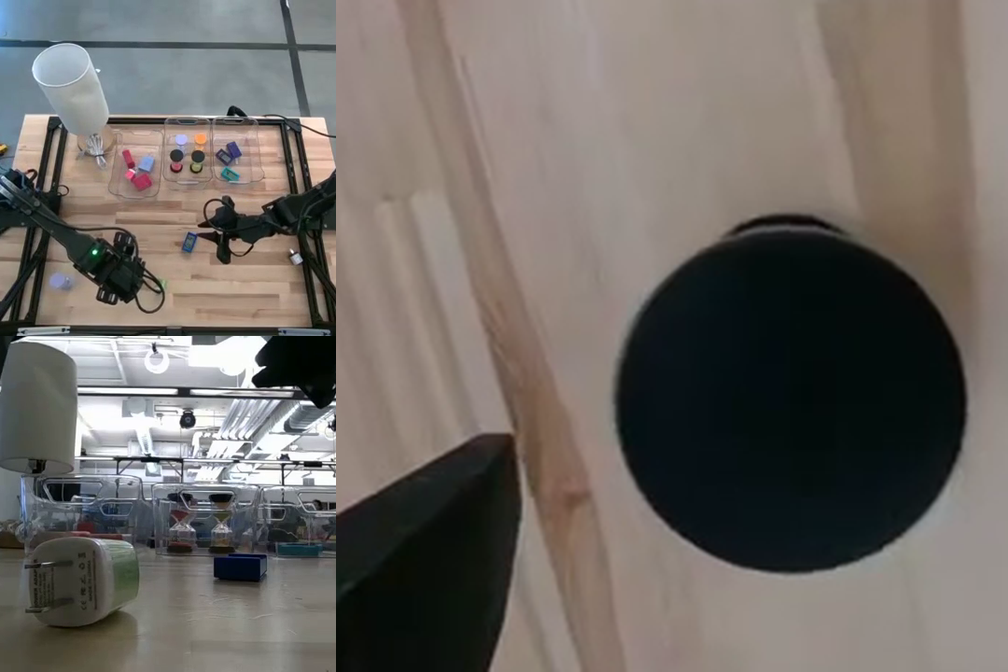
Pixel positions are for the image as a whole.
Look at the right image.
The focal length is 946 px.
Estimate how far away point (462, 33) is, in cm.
21.8
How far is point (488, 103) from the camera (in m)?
0.220
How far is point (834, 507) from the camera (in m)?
0.124
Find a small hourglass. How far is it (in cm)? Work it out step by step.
Position in the image: (791, 405)
Opposite edges: (667, 523), (914, 276)
Apparent span = sqrt((914 - 667)^2 + (523 - 276)^2) = 349 px
True span ≈ 4.6 cm
Distance from the camera = focal length * true span / apparent span = 946 * 4.6 / 349 = 12.5 cm
